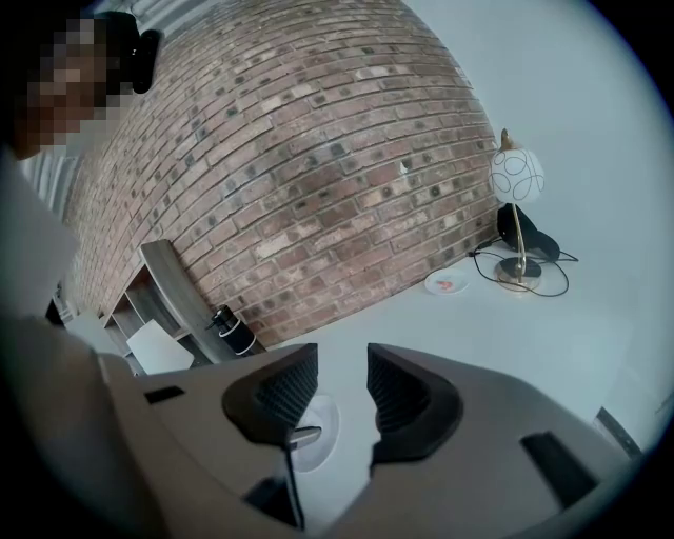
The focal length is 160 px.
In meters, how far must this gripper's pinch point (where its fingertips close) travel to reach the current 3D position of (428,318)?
0.402

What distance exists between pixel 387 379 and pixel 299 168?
50.6 centimetres

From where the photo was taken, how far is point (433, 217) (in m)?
0.497

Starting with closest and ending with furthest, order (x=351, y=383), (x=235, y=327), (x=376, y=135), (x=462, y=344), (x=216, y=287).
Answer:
(x=462, y=344)
(x=351, y=383)
(x=376, y=135)
(x=235, y=327)
(x=216, y=287)

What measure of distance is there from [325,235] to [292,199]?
0.147 m

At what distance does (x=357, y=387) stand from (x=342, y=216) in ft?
1.510

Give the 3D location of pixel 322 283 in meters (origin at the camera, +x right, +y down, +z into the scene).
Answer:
(-0.063, 0.059, 0.530)

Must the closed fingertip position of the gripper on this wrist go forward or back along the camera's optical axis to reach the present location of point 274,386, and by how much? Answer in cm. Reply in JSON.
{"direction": "back", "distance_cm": 4.8}

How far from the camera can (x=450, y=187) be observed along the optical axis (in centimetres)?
46.9

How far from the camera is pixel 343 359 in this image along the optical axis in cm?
40.7

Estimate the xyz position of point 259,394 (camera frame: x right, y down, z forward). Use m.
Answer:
(-0.032, 0.051, 0.049)

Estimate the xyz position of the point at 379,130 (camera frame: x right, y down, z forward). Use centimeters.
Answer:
(11.7, -42.0, 39.7)

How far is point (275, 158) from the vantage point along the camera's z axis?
1.300ft

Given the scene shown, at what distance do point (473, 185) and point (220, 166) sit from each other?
888mm

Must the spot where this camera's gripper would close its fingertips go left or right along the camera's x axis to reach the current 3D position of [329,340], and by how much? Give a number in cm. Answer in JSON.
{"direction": "left", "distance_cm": 3.4}

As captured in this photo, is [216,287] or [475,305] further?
[216,287]

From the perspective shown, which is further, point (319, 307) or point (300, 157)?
point (319, 307)

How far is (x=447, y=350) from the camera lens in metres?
0.300

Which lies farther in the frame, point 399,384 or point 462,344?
point 462,344

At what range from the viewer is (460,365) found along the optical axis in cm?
6.2

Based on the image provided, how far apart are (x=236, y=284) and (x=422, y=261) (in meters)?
0.670

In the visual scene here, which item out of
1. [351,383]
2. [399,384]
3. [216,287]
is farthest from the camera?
[216,287]

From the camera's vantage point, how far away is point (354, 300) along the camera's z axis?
561mm

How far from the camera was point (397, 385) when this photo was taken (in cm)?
7.3

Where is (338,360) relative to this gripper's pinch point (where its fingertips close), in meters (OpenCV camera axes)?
(-0.001, 0.213, 0.304)

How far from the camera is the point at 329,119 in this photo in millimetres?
375

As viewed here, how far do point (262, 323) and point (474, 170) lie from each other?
1.012m
